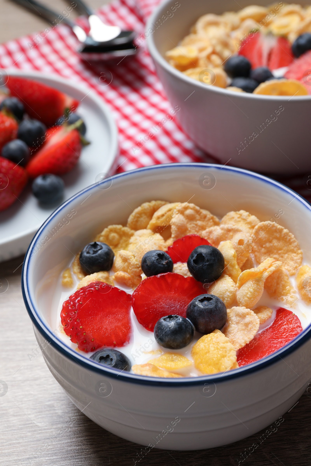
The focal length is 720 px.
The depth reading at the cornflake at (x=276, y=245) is 29.5 cm.
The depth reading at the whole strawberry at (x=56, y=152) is 39.2 cm.
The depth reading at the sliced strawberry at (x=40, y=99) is 42.8 cm.
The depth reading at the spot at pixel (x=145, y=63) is 46.9 cm.
